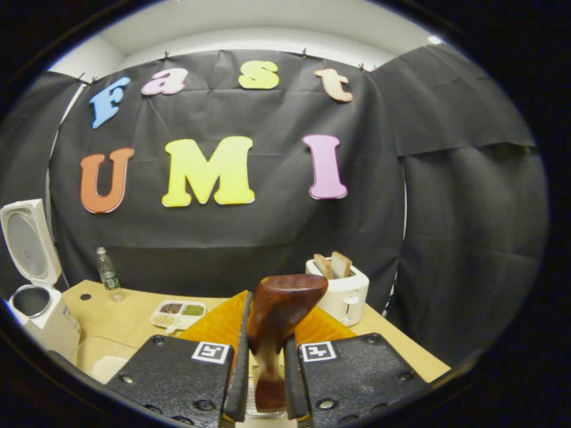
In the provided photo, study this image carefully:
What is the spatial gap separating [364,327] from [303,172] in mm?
631

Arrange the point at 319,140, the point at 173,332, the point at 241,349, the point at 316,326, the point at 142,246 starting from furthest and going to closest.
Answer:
the point at 319,140 → the point at 142,246 → the point at 173,332 → the point at 316,326 → the point at 241,349

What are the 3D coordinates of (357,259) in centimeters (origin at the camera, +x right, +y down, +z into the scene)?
(31.9, 22.1, 77.5)

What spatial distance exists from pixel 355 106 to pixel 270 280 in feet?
3.37

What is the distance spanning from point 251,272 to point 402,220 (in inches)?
29.44

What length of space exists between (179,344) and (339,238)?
75.0cm

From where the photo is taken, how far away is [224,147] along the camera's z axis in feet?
2.23

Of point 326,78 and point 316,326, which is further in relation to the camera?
point 326,78

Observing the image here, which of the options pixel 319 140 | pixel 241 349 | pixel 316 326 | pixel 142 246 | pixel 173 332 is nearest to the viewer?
pixel 241 349

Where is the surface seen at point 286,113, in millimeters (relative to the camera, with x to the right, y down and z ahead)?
(19, -499, 733)

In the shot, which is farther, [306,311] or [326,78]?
[326,78]

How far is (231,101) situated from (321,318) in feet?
2.90

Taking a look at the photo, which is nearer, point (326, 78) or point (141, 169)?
point (141, 169)

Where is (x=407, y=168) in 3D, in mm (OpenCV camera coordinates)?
(604, -252, 779)

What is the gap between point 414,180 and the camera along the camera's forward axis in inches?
29.39

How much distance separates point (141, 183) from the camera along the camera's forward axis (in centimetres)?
57.9

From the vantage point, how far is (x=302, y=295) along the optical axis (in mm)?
71

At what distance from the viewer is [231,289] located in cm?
65.9

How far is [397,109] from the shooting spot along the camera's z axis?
0.75m

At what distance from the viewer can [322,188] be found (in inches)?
28.63

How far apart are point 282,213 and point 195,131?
0.51 metres

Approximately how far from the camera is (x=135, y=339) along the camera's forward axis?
0.26 m

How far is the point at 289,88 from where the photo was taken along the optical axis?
2.417ft
